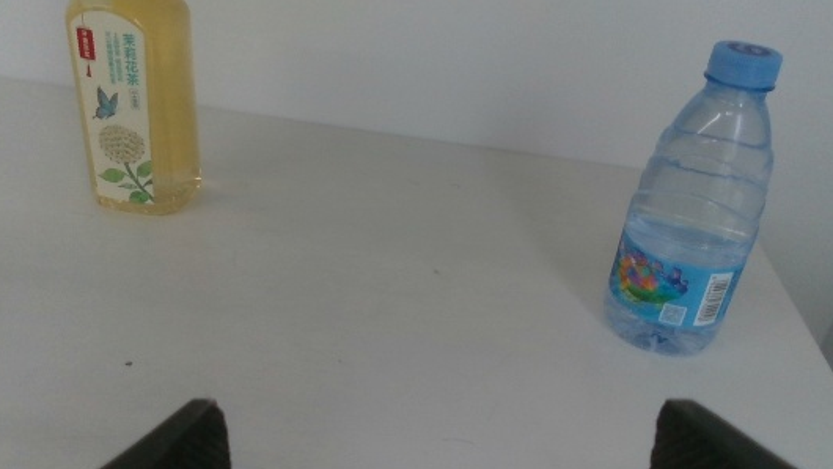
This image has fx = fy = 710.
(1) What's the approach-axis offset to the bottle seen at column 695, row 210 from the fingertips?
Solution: Close to 24.5 cm.
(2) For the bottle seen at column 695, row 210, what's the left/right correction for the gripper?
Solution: Best guess: 13.7 cm right.
